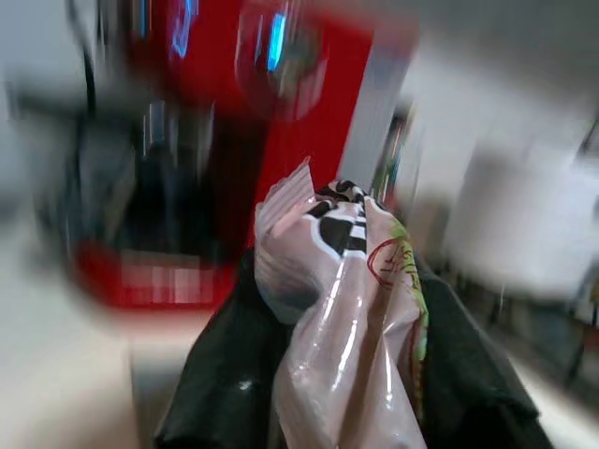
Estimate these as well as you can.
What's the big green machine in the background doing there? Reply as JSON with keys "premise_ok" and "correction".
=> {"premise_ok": false, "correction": "The big machine in the background is red, not green; its purpose isn't clear from the blurry view."}
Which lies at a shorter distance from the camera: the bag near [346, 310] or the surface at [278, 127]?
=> The bag near [346, 310]
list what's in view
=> A crumpled pinkish plastic wrapper, dark gripper fingers, a red machine with a blue lit display, and a white cylindrical object on the right.
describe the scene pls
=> The gripper is holding a crumpled, shiny piece of plastic packaging close to the camera. Behind it is a blurry indoor scene with a machine on a light surface and a white cylindrical object off to the right. The background is smeared by motion, so fine details there are hard to make out.
